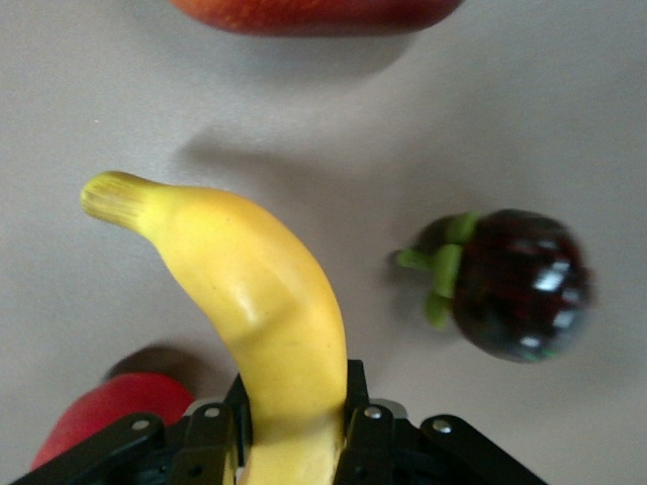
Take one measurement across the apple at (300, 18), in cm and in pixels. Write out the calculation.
True span ≈ 8.5 cm
Edges: (195, 18), (443, 18)
Span in the image = 443 - 195 = 248 px
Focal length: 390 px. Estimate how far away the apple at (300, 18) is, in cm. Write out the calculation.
Depth = focal length * true span / span in the image = 390 * 8.5 / 248 = 13.4 cm
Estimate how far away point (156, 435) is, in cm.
10.7
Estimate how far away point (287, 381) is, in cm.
12.2
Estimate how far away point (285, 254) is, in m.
0.119
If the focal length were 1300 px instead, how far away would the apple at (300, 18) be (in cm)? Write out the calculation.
Depth = focal length * true span / span in the image = 1300 * 8.5 / 248 = 44.6 cm
